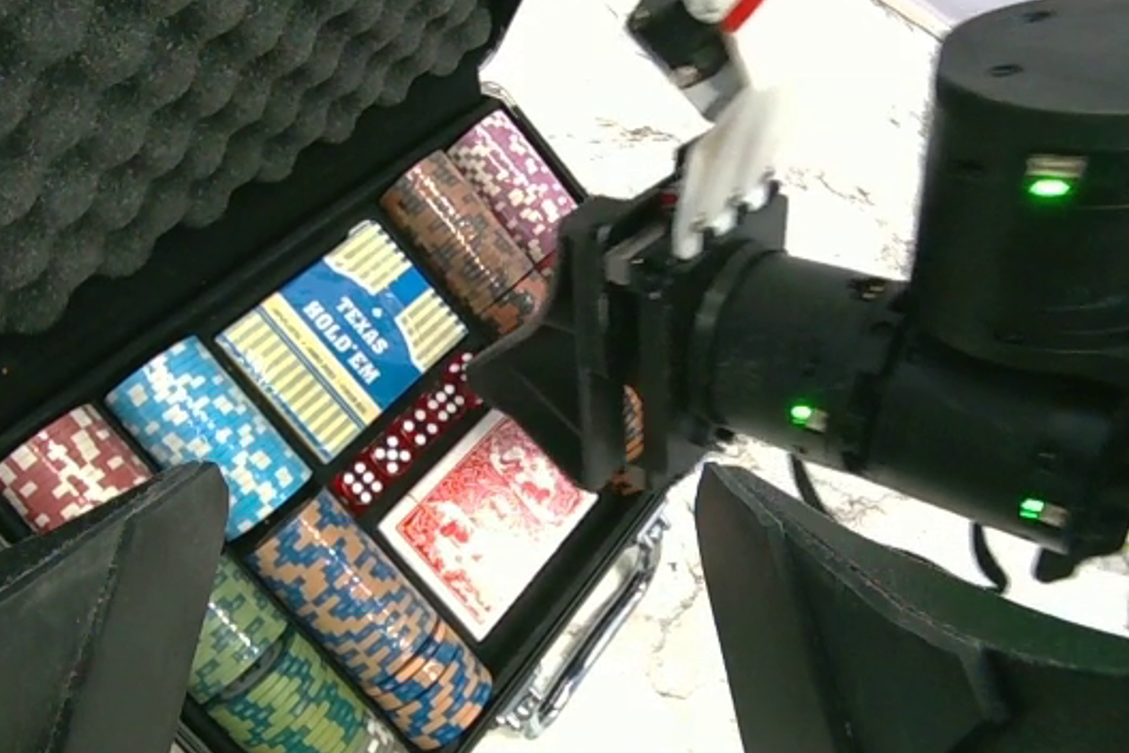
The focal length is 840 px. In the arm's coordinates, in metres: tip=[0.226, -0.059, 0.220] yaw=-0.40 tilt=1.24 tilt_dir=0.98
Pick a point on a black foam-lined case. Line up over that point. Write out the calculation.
Black foam-lined case: at (116, 88)
Going straight down, the gripper lands at: (243, 565)
Gap right in the picture ≈ -0.065 m
Gap up in the picture ≈ 0.117 m
Picture right, in the arm's axes = (cos(yaw), sin(yaw)) = (cos(-0.40), sin(-0.40)) = (0.921, -0.389)
Picture up, in the arm's axes = (-sin(yaw), cos(yaw)) = (0.389, 0.921)
Move = gap right * picture right + gap up * picture up = -0.065 * (0.921, -0.389) + 0.117 * (0.389, 0.921) = (-0.014, 0.133) m
New position = tip + move = (0.226, -0.059) + (-0.014, 0.133) = (0.212, 0.074) m
Distance to move = sqrt((-0.014)^2 + 0.133^2) = 0.134 m
Lined up to begin with (within 0.02 m)? 0.134 >= 0.02, so no
